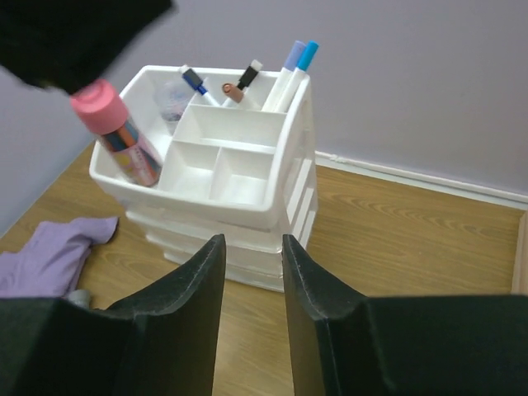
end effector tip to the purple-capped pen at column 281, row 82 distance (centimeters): 26.4
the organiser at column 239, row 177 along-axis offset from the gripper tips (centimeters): 17.4
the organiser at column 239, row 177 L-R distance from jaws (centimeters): 2.3 left
